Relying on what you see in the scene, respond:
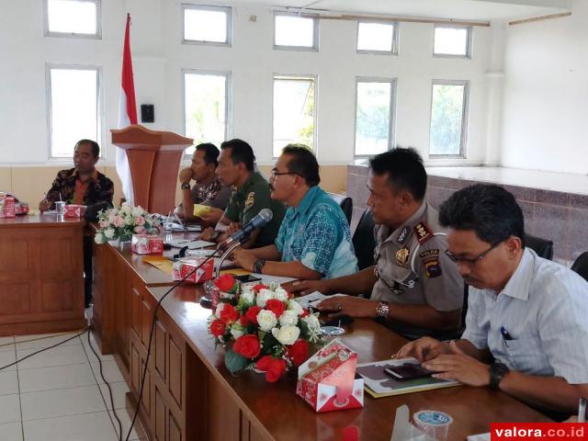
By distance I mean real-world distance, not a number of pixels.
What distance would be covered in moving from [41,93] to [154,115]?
1279 millimetres

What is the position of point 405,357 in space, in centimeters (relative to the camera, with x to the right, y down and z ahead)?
(30, 36, 170)

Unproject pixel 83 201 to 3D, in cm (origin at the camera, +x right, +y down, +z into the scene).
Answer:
(-160, -14, 486)

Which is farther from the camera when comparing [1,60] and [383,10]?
[383,10]

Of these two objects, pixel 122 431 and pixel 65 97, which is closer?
pixel 122 431

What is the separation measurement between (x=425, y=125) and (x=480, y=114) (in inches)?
43.2

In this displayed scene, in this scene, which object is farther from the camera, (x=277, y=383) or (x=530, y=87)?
(x=530, y=87)

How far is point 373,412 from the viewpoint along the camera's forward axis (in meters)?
1.39

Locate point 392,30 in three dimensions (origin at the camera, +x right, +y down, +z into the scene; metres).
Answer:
(1.40, -2.69, 9.08)

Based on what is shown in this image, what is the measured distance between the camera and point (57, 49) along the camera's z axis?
7.28 meters

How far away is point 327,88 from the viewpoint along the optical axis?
341 inches

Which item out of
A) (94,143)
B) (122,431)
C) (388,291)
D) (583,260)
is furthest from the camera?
(94,143)

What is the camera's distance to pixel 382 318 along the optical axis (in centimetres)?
217

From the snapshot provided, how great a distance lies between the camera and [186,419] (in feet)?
6.68

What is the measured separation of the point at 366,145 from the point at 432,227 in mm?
7077

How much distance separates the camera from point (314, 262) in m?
2.55

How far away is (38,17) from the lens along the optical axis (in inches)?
281

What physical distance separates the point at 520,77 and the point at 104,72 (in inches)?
235

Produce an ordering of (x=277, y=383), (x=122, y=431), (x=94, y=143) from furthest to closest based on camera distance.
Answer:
(x=94, y=143)
(x=122, y=431)
(x=277, y=383)

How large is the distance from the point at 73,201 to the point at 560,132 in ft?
22.6

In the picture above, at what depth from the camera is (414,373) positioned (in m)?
1.57

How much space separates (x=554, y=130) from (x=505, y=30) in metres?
1.82

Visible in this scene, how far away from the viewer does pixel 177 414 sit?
2.16 meters
